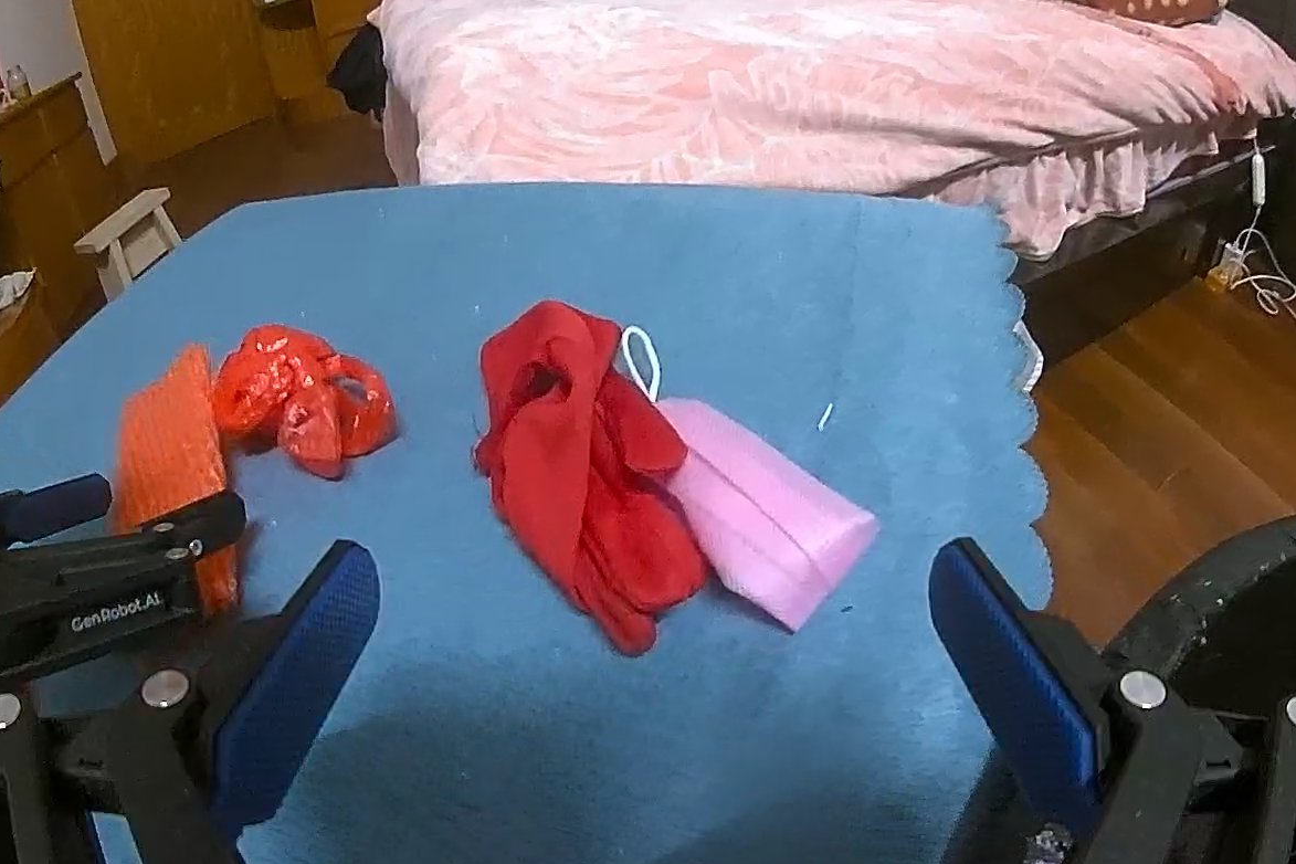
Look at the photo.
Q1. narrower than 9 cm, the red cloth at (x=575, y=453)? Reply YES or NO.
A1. YES

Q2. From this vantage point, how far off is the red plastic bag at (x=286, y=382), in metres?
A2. Roughly 0.241 m from the viewpoint.

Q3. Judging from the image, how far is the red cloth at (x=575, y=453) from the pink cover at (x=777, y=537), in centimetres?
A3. Roughly 6.3 cm in a straight line.

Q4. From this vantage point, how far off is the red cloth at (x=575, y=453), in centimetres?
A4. I'd estimate 19.7 cm.

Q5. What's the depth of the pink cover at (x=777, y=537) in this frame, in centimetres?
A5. Estimated at 18.1 cm.

